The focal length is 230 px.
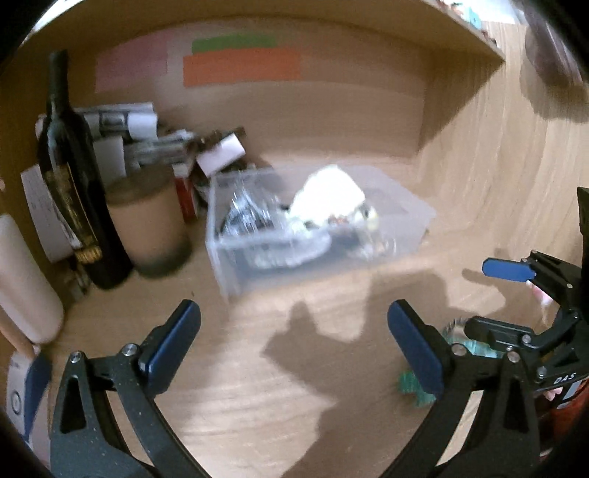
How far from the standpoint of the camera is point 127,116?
0.18m

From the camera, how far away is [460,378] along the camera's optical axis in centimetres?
4.5

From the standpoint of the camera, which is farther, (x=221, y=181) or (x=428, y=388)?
(x=221, y=181)

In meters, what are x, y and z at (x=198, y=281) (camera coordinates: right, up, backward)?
(-0.109, -0.048, -0.236)

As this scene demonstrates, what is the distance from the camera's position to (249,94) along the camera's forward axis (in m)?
0.33

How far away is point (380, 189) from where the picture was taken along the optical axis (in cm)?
33.2

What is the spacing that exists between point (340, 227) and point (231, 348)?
0.15 meters

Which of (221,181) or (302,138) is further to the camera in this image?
(302,138)

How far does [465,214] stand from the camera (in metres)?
0.38

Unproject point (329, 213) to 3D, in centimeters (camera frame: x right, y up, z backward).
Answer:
(3.3, 2.4, -21.4)

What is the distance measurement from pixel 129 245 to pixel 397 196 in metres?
0.34

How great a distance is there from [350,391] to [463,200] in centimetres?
43.7

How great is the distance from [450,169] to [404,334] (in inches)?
18.44

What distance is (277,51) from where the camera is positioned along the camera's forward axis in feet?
0.94

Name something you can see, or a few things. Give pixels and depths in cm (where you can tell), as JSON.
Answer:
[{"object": "pale pink cylinder", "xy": [22, 279]}, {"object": "clear plastic bin", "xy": [405, 235]}, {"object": "round lidded canister", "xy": [151, 221], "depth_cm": 19.3}, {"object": "white cloth", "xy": [331, 191], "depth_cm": 22.8}, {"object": "dark wine bottle", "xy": [70, 177]}]

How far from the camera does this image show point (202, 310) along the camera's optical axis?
0.672 ft

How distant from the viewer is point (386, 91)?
375 millimetres
